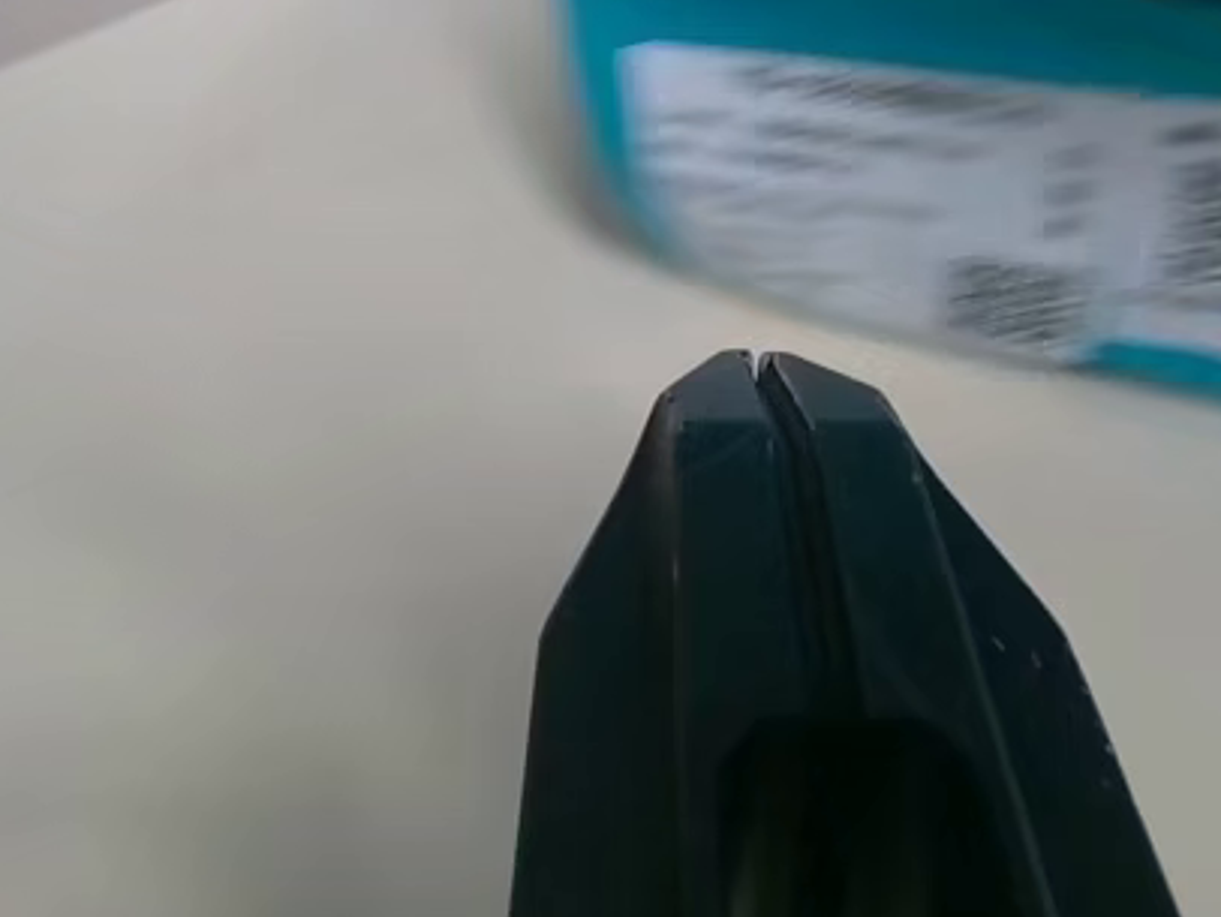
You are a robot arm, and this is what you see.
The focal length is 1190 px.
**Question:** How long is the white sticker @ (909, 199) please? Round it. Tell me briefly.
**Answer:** 0.05 m, roughly.

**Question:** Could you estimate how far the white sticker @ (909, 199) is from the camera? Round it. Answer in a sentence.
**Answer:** It's 0.13 m away.

